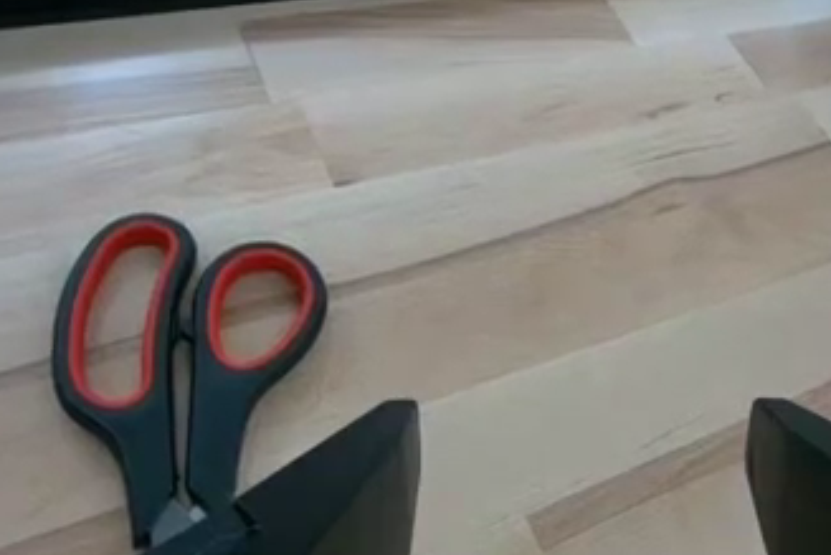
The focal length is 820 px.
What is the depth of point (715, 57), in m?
0.398
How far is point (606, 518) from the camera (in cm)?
25.5
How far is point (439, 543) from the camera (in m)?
0.237
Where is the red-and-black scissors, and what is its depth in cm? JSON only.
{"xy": [130, 419], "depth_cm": 22.2}
